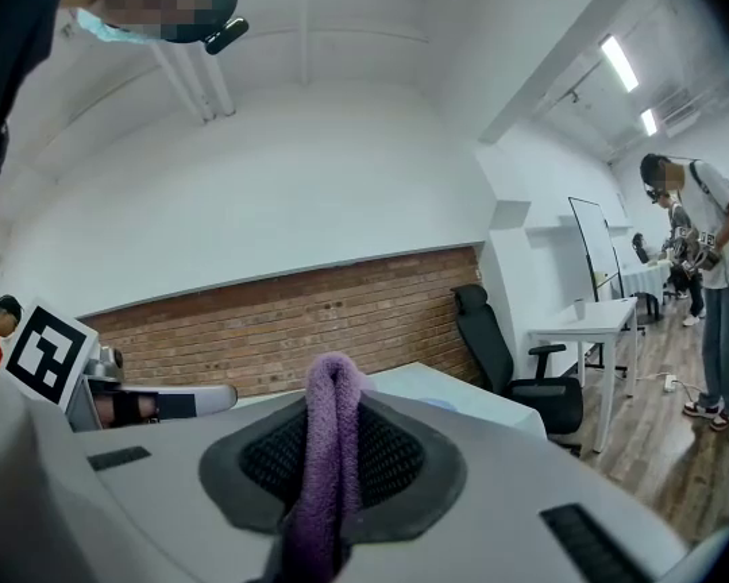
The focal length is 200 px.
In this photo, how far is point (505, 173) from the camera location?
1.168 metres

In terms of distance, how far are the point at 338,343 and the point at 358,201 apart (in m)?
0.836

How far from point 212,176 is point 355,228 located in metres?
0.981

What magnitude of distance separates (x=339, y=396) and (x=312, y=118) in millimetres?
1711

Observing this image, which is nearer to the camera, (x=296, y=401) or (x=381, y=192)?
(x=296, y=401)

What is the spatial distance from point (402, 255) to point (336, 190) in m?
0.573

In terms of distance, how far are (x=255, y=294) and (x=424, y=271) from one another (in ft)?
3.474

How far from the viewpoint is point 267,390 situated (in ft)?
3.352

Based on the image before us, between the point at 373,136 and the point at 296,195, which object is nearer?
the point at 296,195

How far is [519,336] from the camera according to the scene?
1183 mm

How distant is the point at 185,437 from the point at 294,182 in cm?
129.3

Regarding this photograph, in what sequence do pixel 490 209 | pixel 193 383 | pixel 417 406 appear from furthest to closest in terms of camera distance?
1. pixel 490 209
2. pixel 193 383
3. pixel 417 406

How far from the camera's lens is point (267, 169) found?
1.053 m

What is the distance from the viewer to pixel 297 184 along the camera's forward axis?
3.542 ft

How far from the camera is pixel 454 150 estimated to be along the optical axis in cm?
131.2

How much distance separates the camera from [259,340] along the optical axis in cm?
105.5

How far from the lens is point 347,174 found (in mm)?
1151

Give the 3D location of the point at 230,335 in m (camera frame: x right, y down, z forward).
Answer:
(-0.772, 0.258, 1.021)

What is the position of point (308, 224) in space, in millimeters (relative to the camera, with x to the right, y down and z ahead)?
(-304, -370, 1064)

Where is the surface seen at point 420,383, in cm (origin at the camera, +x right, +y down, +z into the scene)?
(25.7, 41.4, 86.9)

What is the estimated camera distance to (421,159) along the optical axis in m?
1.279

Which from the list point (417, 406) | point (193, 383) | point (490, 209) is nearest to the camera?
point (417, 406)

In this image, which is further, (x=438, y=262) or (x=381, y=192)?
(x=438, y=262)
